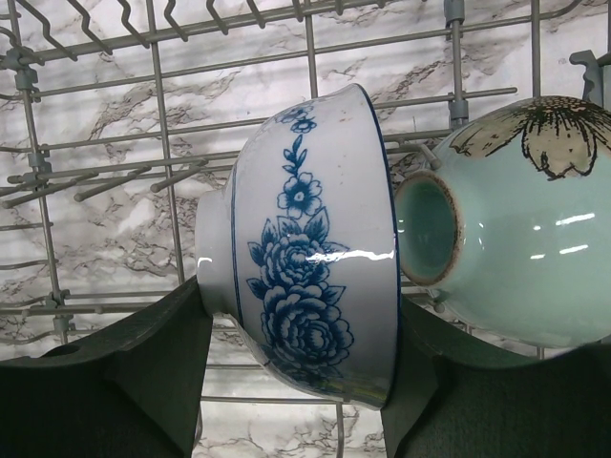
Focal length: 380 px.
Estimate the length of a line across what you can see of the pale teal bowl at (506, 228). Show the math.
Actual size ~ 10.0 cm
Edges: (503, 109), (503, 335)
Apparent size = 335 - 109 = 226 px
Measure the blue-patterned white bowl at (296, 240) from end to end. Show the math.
Actual size ~ 9.3 cm
Edges: (286, 110), (307, 391)
Apparent size = sqrt((307 - 286)**2 + (391 - 110)**2) = 282 px
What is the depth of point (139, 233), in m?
0.314
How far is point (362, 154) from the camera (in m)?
0.105
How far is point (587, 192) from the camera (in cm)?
13.2
